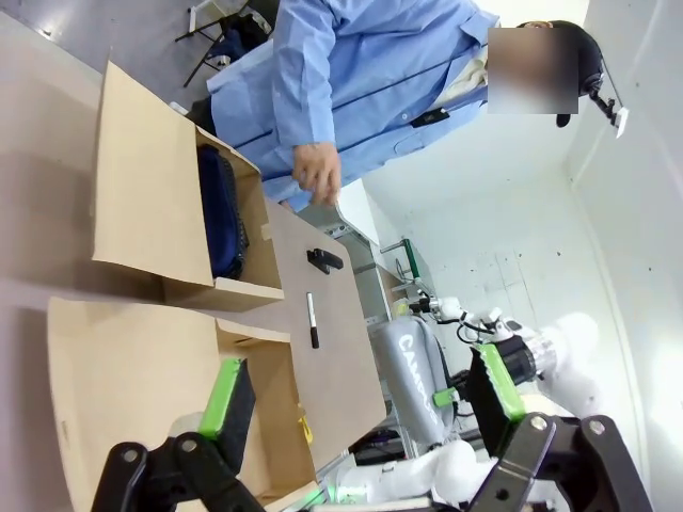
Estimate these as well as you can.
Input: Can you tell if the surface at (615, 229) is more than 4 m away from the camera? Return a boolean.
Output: False
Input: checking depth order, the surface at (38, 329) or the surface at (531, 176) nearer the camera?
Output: surface at (38, 329)
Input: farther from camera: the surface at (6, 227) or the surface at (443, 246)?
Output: surface at (443, 246)
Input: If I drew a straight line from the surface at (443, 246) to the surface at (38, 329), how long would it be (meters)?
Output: 3.48
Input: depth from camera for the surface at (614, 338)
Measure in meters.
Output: 2.72
